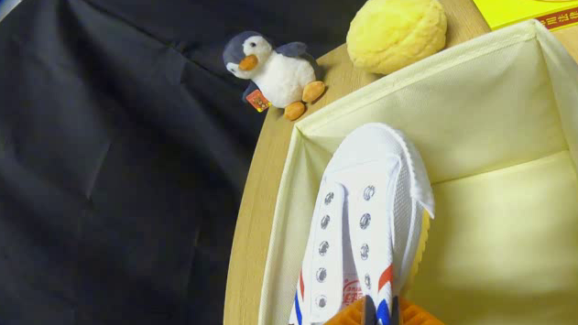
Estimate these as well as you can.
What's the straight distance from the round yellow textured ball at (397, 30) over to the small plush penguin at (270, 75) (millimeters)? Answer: 282 mm.
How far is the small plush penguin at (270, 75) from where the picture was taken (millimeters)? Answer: 572 mm.
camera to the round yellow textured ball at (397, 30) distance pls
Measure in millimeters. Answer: 353 mm.
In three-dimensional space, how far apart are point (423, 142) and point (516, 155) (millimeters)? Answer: 92 mm.
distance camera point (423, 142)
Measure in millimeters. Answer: 227 mm.
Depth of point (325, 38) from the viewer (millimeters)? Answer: 797 mm.
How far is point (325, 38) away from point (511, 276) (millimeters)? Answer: 809 mm.
